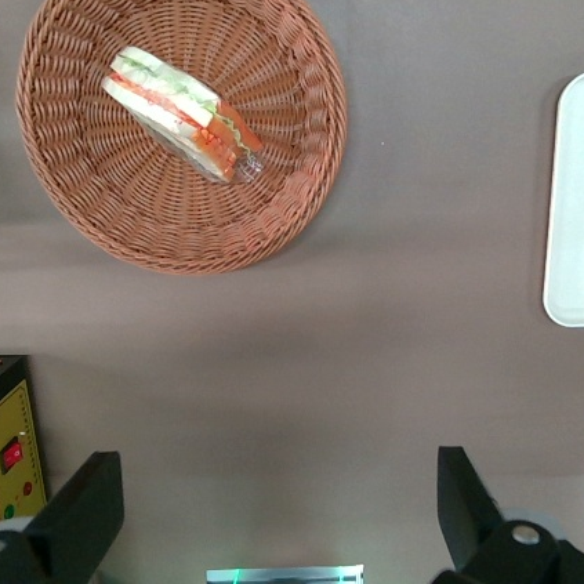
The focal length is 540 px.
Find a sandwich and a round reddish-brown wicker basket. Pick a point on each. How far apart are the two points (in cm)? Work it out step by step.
Sandwich: pixel (176, 106), depth ≈ 42.1 cm
Round reddish-brown wicker basket: pixel (191, 0), depth ≈ 49.4 cm
Gap in the image plane ≈ 12.0 cm
Depth gap = 49.4 − 42.1 = 7.3 cm
Total distance = √(gap in the image plane² + depth gap²) = √(12.0² + 7.3²) = 14.0 cm
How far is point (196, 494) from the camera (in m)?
0.638
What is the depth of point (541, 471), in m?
0.634
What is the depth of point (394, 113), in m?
0.531
